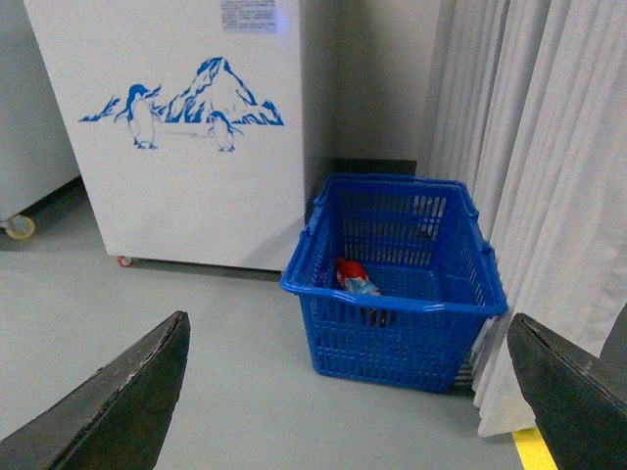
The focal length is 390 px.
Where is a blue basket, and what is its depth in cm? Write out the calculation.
Pixel: (397, 328)
Edges: (289, 263), (505, 296)
Size in pixels = sqrt((505 - 289)^2 + (296 - 263)^2) = 219 px
Real size ≈ 33.3 cm
Distance = focal length * real size / size in pixels = 390 * 33.3 / 219 = 59.3 cm
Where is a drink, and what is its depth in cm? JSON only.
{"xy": [355, 279], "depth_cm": 88.1}
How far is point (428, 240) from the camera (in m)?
0.955
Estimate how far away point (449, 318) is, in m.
0.584
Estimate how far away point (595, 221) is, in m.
0.423
